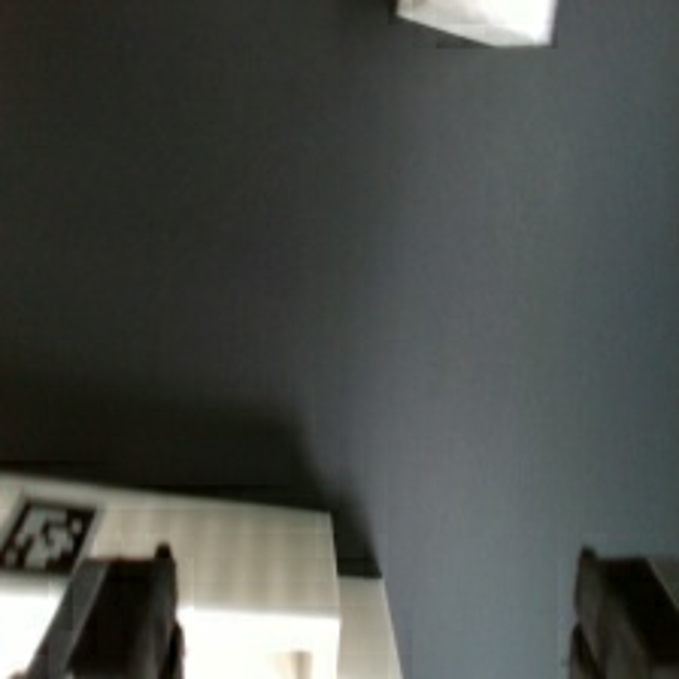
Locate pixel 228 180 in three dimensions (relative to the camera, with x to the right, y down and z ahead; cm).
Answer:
(-3.3, -2.5, 13.9)

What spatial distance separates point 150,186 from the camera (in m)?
0.136

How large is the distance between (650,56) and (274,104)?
0.115m

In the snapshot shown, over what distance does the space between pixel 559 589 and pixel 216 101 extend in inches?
6.03

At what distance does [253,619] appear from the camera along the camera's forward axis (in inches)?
4.96

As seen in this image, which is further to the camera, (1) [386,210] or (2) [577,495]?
(2) [577,495]

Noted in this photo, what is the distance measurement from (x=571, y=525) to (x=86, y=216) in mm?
170

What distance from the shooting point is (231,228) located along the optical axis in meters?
0.141

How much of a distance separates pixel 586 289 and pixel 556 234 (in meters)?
0.016

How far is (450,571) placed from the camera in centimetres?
17.1

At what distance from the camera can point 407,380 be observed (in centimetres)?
15.6

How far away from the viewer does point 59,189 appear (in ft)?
0.437

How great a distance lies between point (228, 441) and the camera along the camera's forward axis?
0.152m

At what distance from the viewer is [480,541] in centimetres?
17.1

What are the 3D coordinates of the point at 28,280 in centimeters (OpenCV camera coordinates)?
(-9.0, -0.9, 13.6)

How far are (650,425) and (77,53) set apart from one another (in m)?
0.195

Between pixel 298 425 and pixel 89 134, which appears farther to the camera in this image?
pixel 298 425

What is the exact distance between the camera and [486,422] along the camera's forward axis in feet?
0.534

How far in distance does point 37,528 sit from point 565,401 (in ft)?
0.543

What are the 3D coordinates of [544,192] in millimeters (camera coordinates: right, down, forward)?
(63, -25, 151)
